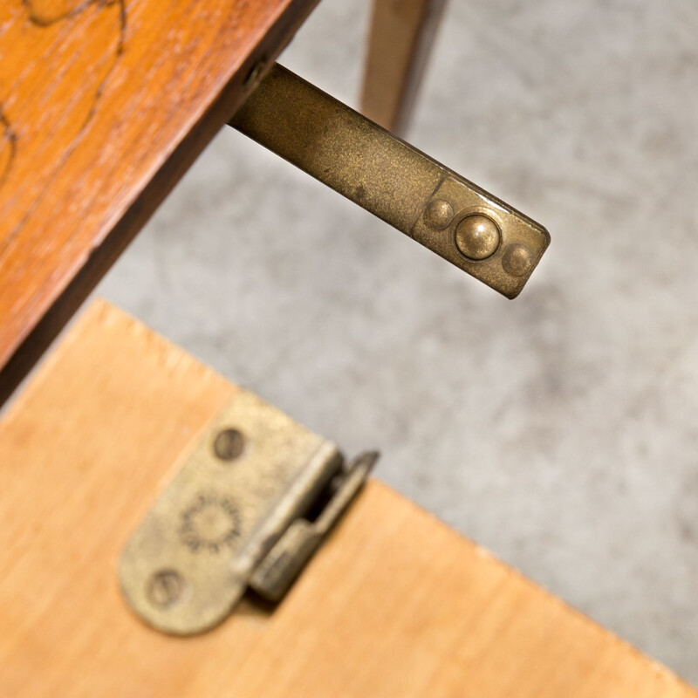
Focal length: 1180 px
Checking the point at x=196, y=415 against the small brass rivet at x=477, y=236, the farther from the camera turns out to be the point at x=196, y=415.
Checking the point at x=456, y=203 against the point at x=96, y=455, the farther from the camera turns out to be the point at x=96, y=455.
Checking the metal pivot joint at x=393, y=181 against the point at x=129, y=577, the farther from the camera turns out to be the point at x=129, y=577.
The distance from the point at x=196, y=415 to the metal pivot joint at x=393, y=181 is 15 cm.
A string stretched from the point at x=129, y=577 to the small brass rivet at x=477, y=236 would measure 17 cm.
